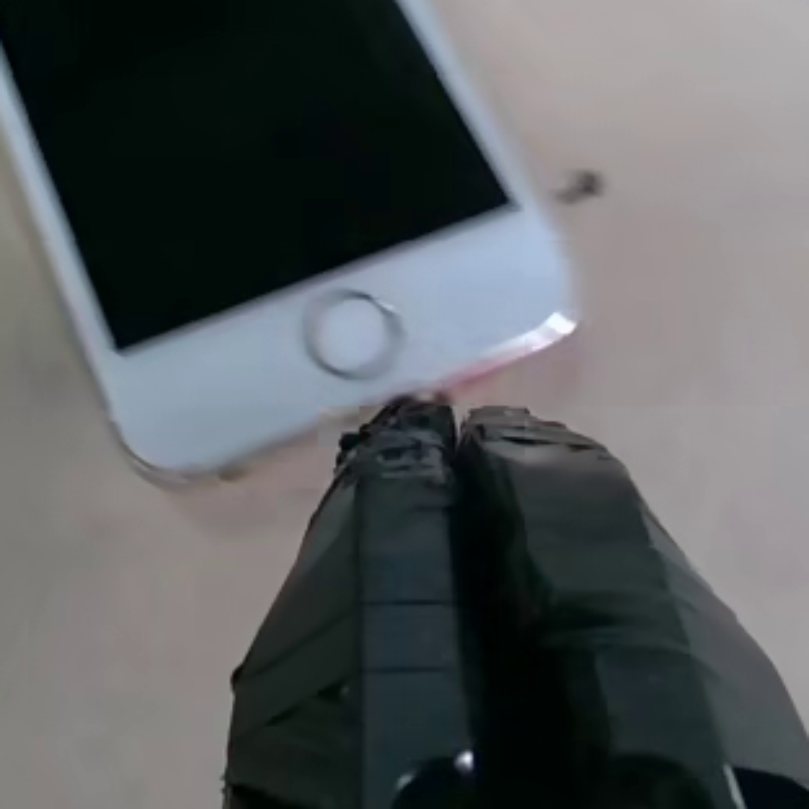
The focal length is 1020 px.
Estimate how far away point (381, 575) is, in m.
0.068
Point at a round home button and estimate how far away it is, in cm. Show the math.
Location: (355, 337)
Opposite edges: (306, 334), (401, 334)
Apparent size = 401 − 306 = 95 px
Real size ≈ 1.2 cm
Distance from the camera = focal length × real size / apparent size = 1020 × 1.2 / 95 = 12.9 cm
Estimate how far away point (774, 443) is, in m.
0.128
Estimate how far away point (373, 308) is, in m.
0.129
